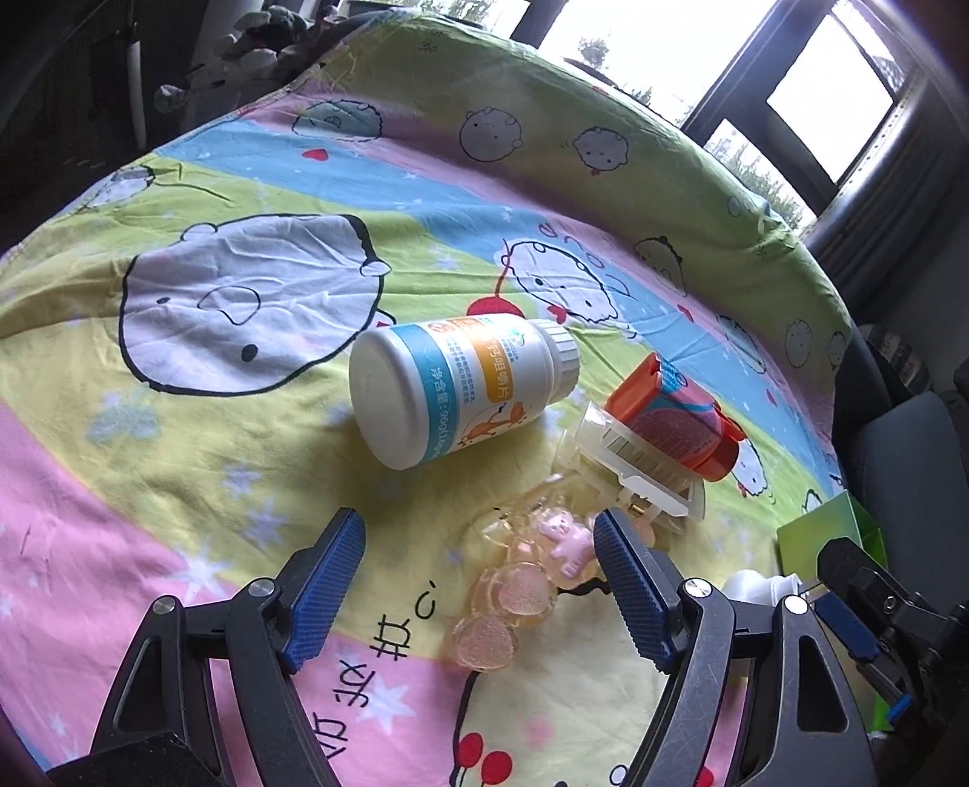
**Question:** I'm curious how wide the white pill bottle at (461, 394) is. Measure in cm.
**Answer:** 5

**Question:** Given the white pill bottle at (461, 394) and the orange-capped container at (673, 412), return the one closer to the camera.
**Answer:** white pill bottle

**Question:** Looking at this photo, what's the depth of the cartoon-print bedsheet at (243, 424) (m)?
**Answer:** 0.13

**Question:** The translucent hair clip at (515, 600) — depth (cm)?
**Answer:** 11

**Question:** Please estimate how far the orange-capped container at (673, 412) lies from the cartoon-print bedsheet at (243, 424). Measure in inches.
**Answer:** 8

